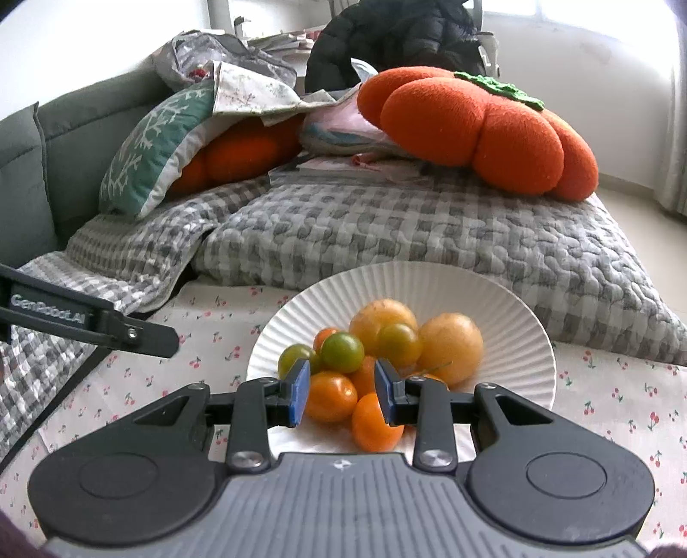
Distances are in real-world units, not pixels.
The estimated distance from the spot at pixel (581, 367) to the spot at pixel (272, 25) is 213.9 cm.
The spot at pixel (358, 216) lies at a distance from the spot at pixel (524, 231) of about 17.2 cm.
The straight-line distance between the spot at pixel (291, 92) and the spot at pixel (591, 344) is 59.1 cm.
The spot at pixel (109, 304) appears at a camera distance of 10.5 cm.
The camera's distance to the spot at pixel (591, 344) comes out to 21.8 cm.
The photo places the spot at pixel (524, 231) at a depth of 26.8 cm.
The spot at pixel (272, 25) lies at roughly 139.6 cm from the camera.
